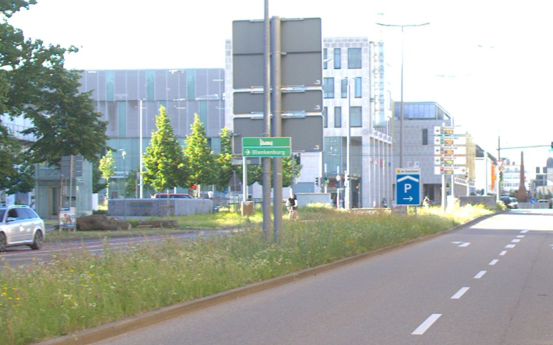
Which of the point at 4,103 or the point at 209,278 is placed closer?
the point at 209,278

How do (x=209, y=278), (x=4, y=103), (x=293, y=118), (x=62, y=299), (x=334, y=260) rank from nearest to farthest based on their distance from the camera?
(x=62, y=299) < (x=209, y=278) < (x=334, y=260) < (x=293, y=118) < (x=4, y=103)

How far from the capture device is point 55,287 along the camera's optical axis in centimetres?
1660

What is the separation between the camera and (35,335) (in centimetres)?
1388

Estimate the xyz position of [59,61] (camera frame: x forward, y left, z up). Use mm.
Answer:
(68882, 9684, 4914)

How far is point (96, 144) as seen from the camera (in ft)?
223

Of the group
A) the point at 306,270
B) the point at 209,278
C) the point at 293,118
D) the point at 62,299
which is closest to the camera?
the point at 62,299

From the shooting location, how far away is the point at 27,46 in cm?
6750

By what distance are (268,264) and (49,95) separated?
44.8 metres

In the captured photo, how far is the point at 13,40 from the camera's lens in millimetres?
75046

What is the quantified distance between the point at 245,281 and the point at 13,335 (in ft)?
30.3

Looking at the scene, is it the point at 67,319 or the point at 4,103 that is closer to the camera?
the point at 67,319

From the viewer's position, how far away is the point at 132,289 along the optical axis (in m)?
17.5

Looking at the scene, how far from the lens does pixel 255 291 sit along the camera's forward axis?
22092mm

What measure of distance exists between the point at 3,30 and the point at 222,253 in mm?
40870

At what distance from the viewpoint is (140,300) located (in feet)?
56.6

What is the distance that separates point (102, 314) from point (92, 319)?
0.19 meters

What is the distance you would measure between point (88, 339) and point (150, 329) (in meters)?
2.18

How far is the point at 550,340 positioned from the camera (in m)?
16.3

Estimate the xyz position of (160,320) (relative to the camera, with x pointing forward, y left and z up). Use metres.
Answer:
(16.98, 1.29, -1.62)

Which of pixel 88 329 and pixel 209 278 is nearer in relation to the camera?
pixel 88 329

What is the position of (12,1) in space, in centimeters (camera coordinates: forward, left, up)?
(6993, 1193, 772)

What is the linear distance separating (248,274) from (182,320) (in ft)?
19.2
